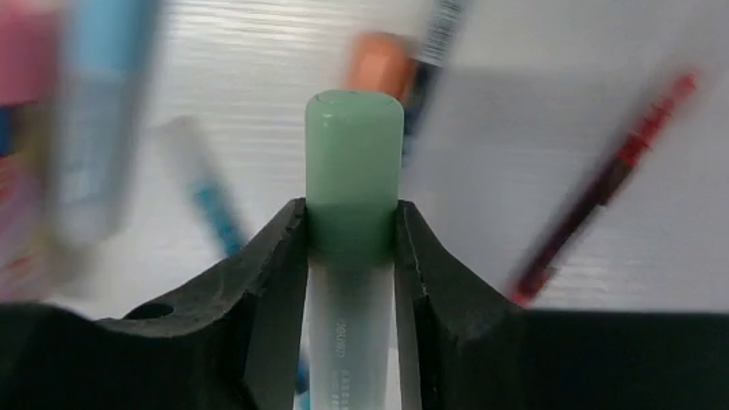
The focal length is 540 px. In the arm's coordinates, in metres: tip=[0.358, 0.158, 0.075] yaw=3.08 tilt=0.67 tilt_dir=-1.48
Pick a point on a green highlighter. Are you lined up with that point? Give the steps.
Green highlighter: pixel (354, 151)
Going straight down, the gripper lands at: (351, 213)
Offset right in the picture ≈ 0.004 m
Offset up in the picture ≈ 0.021 m
Picture right, in the arm's axes = (cos(yaw), sin(yaw)) = (cos(3.08), sin(3.08)) = (-0.998, 0.062)
Picture up, in the arm's axes = (-sin(yaw), cos(yaw)) = (-0.062, -0.998)
Move = offset right × picture right + offset up × picture up = 0.004 × (-0.998, 0.062) + 0.021 × (-0.062, -0.998) = (-0.005, -0.021) m
Target = tip + move = (0.358, 0.158) + (-0.005, -0.021) = (0.353, 0.137) m
Length of the move = √((-0.005)² + (-0.021)²) = 0.022 m
Lined up (within 0.02 m)? 0.022 ≥ 0.02, so no
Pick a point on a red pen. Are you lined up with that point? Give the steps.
Red pen: pixel (606, 183)
Going straight down, the gripper lands at: (351, 213)
Offset right in the picture ≈ 0.085 m
Offset up in the picture ≈ -0.005 m (measured parallel to the ground, though from here the point appears above the landing spot)
Picture right, in the arm's axes = (cos(yaw), sin(yaw)) = (cos(3.08), sin(3.08)) = (-0.998, 0.062)
Picture up, in the arm's axes = (-sin(yaw), cos(yaw)) = (-0.062, -0.998)
Move = offset right × picture right + offset up × picture up = 0.085 × (-0.998, 0.062) + (-0.005) × (-0.062, -0.998) = (-0.085, 0.010) m
Target = tip + move = (0.358, 0.158) + (-0.085, 0.010) = (0.273, 0.168) m
Length of the move = √((-0.085)² + 0.010²) = 0.086 m
Lined up (within 0.02 m)? 0.086 ≥ 0.02, so no
